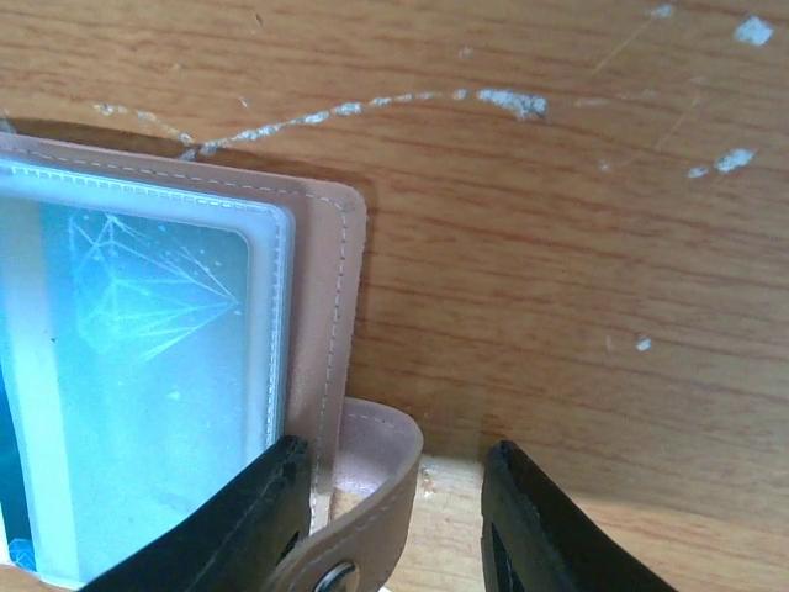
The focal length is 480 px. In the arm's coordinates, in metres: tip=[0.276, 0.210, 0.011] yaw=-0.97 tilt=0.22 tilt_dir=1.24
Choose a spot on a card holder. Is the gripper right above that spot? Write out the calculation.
Card holder: at (365, 444)
Spot straight below the gripper: (401, 458)
Gap right in the picture ≈ -0.008 m
Gap up in the picture ≈ 0.003 m
Picture right, in the arm's axes = (cos(yaw), sin(yaw)) = (cos(-0.97), sin(-0.97)) = (0.565, -0.825)
Picture up, in the arm's axes = (-sin(yaw), cos(yaw)) = (0.825, 0.565)
Move = gap right · picture right + gap up · picture up = -0.008 · (0.565, -0.825) + 0.003 · (0.825, 0.565) = (-0.002, 0.008) m
New position = tip + move = (0.276, 0.210) + (-0.002, 0.008) = (0.274, 0.218) m
Length of the move = √((-0.002)² + 0.008²) = 0.008 m
Lined up (within 0.02 m)? 0.008 < 0.02, so yes
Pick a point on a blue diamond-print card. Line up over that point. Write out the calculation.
Blue diamond-print card: at (146, 292)
Spot straight below the gripper: (401, 458)
Gap right in the picture ≈ -0.043 m
Gap up in the picture ≈ 0.036 m
Picture right, in the arm's axes = (cos(yaw), sin(yaw)) = (cos(-0.97), sin(-0.97)) = (0.565, -0.825)
Picture up, in the arm's axes = (-sin(yaw), cos(yaw)) = (0.825, 0.565)
Move = gap right · picture right + gap up · picture up = -0.043 · (0.565, -0.825) + 0.036 · (0.825, 0.565) = (0.005, 0.056) m
New position = tip + move = (0.276, 0.210) + (0.005, 0.056) = (0.281, 0.266) m
Length of the move = √(0.005² + 0.056²) = 0.056 m
Lined up before moving (within 0.02 m)? 0.056 ≥ 0.02, so no
